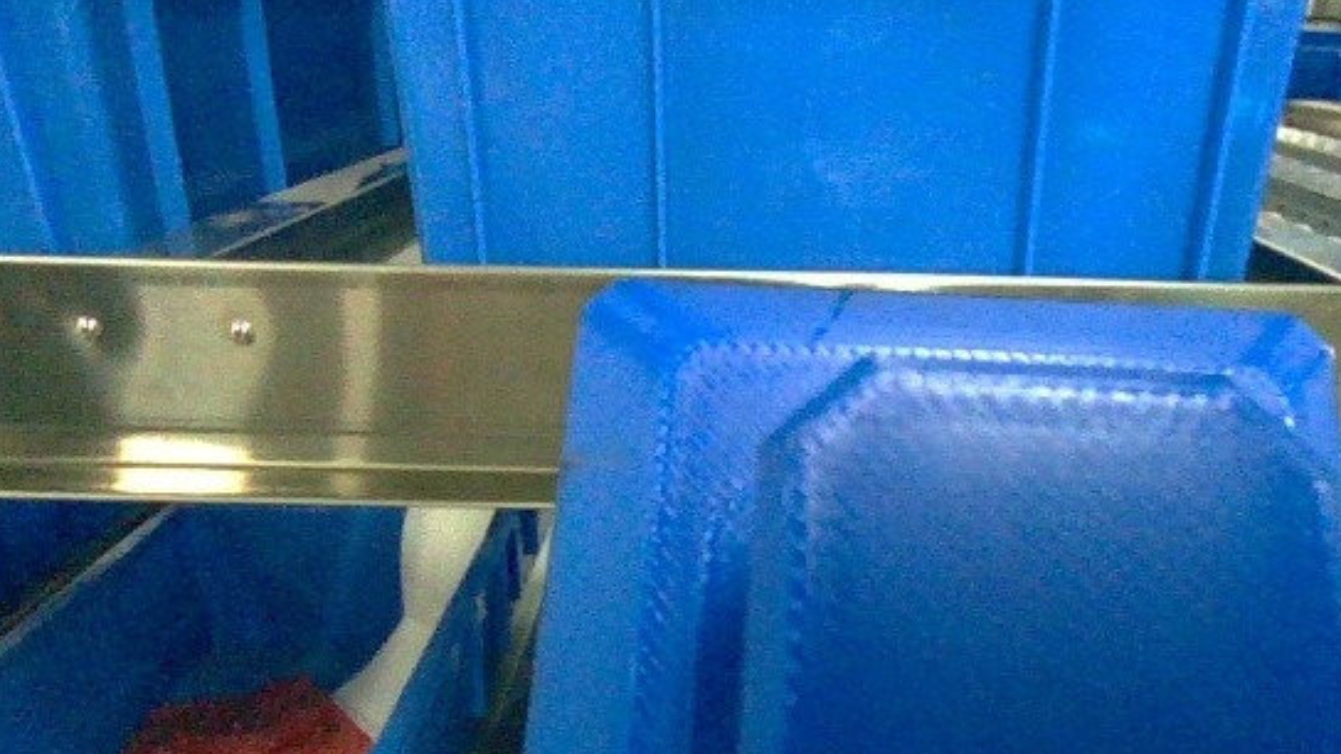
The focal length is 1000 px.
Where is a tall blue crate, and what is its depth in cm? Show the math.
Location: (814, 67)
Edges: (391, 25), (1298, 43)
Apparent size = √((1298 - 391)² + (43 - 25)²) = 907 px
Real size ≈ 31.2 cm
Distance = focal length × real size / apparent size = 1000 × 31.2 / 907 = 34.4 cm
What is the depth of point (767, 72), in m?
0.34
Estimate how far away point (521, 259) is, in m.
0.37
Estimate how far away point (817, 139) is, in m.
0.35
